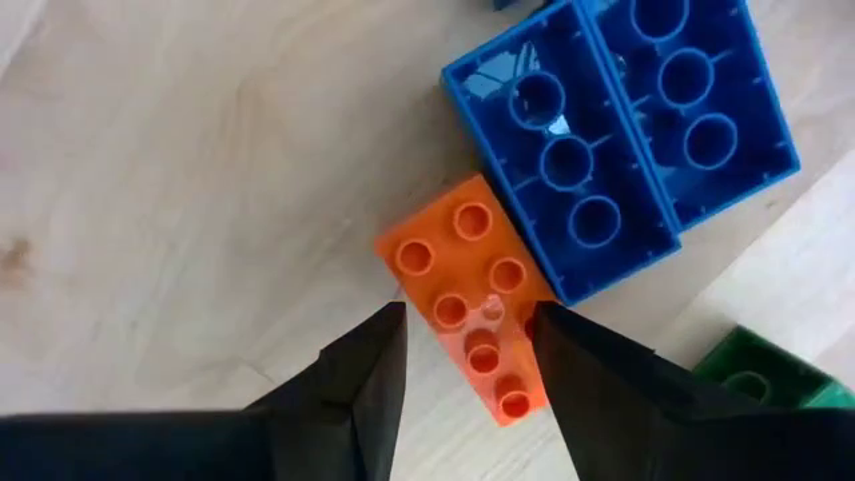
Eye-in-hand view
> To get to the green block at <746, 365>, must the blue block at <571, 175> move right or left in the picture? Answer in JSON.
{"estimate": "right"}
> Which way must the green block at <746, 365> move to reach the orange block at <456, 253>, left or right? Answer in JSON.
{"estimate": "left"}
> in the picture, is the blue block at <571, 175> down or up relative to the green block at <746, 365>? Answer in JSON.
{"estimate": "up"}
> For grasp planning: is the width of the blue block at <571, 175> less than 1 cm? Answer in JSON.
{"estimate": false}
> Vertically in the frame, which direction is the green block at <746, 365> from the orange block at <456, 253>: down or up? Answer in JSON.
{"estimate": "down"}
